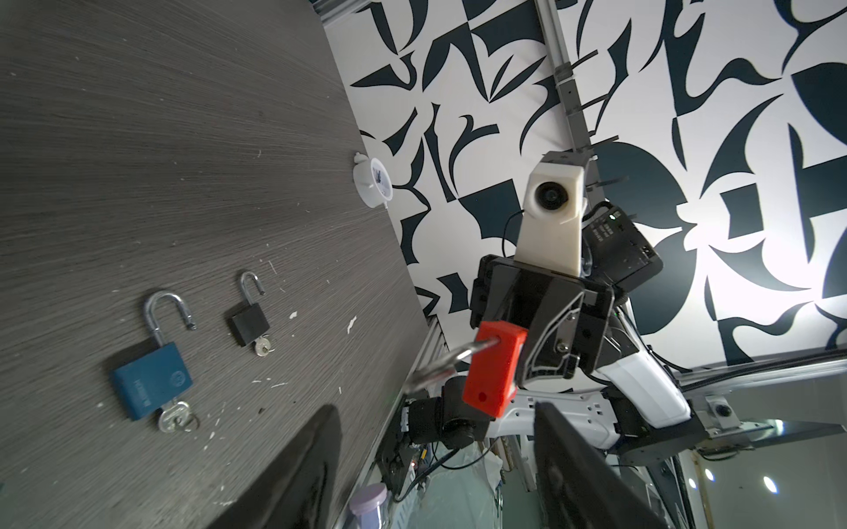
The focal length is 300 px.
Question: If you cut out the black padlock @ (251, 325) and the red padlock @ (489, 384) and pasted them in a row keeping their left-to-right order, which would be leftmost, the black padlock @ (251, 325) or the red padlock @ (489, 384)?
Answer: The black padlock.

Question: In a mirrored, selfie-style preview of this shot, which way from the black padlock @ (251, 325) is the red padlock @ (489, 384): left or right?
Answer: Left.

